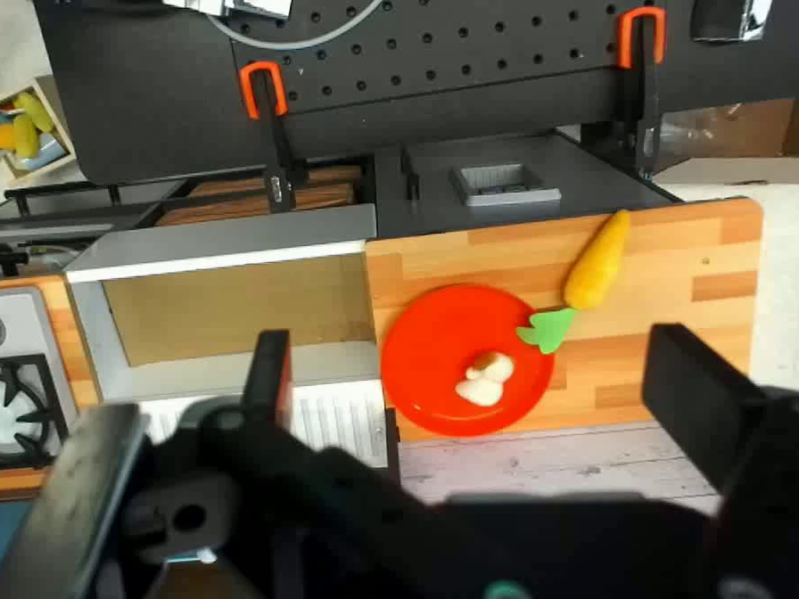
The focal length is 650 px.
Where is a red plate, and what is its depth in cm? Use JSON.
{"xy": [457, 324], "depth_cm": 70.2}
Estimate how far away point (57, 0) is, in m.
0.476
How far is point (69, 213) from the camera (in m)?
1.137
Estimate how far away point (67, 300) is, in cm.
73.9
